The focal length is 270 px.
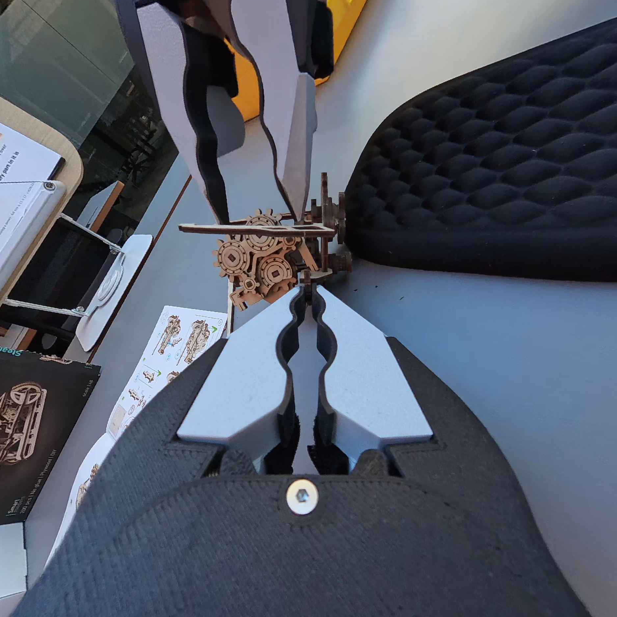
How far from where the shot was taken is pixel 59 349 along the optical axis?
1.236 m

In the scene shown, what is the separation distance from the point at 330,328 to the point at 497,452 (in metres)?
0.059

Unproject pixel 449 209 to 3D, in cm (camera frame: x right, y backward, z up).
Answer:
(7.1, -13.3, 4.9)

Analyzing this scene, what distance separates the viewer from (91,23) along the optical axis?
312.6 centimetres

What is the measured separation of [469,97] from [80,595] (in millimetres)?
235

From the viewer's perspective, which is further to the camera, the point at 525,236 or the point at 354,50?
the point at 354,50

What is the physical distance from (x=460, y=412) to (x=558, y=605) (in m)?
0.034

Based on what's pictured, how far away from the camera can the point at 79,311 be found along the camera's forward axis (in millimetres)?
498

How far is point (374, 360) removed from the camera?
0.085 m

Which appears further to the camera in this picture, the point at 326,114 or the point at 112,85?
the point at 112,85

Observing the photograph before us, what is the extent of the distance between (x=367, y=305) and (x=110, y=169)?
489.9 cm

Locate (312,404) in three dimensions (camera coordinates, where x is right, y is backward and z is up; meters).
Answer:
(0.003, -0.156, -0.057)

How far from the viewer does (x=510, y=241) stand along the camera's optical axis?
11.0 cm

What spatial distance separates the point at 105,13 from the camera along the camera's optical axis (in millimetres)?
3200

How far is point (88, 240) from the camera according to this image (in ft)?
3.811

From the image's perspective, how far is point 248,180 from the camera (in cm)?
33.5

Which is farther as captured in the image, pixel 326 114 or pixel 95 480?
pixel 326 114
